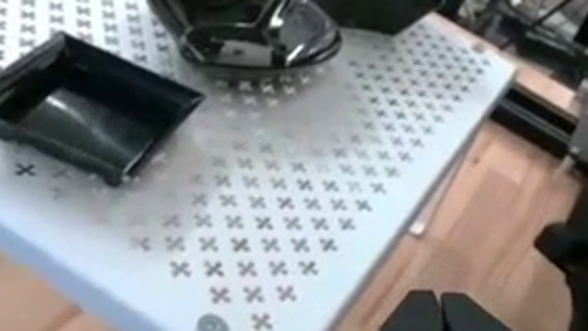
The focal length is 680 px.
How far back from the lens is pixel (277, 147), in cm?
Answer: 28.9 centimetres
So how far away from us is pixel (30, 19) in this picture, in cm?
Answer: 30.5 centimetres
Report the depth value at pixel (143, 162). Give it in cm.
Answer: 25.0 centimetres
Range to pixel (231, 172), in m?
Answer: 0.268 metres
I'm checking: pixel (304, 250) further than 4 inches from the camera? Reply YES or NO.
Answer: YES
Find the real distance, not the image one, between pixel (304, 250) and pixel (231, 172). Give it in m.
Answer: 0.045 metres
